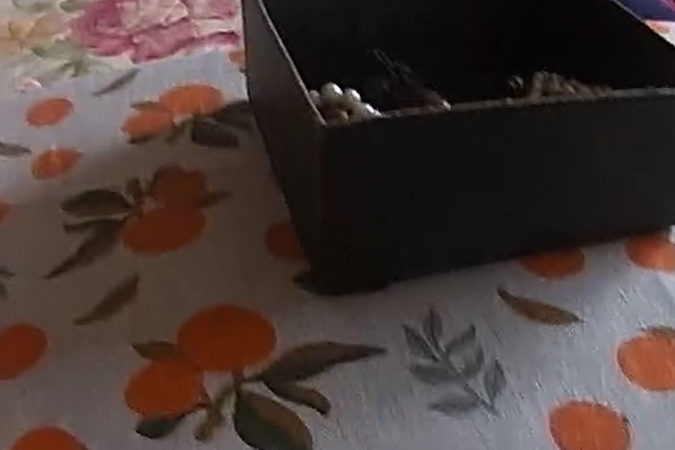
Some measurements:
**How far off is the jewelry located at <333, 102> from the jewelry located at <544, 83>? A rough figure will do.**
0.08 m

